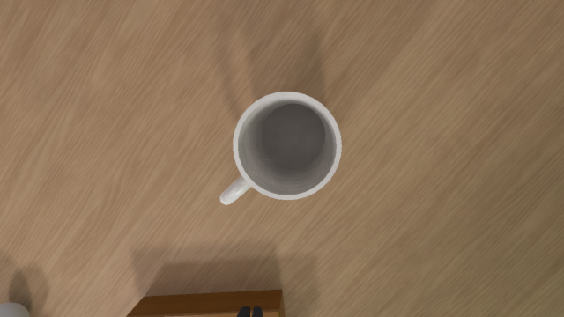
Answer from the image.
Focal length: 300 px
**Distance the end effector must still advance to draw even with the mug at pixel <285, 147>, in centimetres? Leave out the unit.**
19

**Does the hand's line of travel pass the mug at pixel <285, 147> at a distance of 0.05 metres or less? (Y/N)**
Y

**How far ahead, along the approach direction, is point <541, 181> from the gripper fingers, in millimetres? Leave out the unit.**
184

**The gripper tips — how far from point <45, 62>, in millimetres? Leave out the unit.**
326

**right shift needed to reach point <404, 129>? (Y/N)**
Y

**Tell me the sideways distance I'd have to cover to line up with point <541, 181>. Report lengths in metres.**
0.24 right

